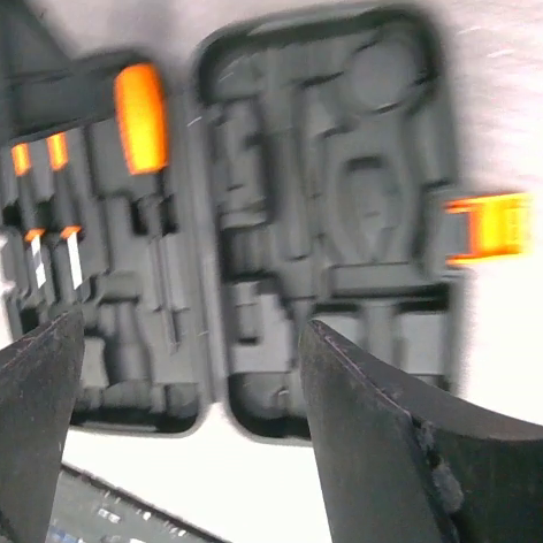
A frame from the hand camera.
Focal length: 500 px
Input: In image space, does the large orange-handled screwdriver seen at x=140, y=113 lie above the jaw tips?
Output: yes
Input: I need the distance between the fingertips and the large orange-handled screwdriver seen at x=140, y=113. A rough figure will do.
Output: approximately 19 cm
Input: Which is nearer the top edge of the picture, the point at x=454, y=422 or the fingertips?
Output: the fingertips
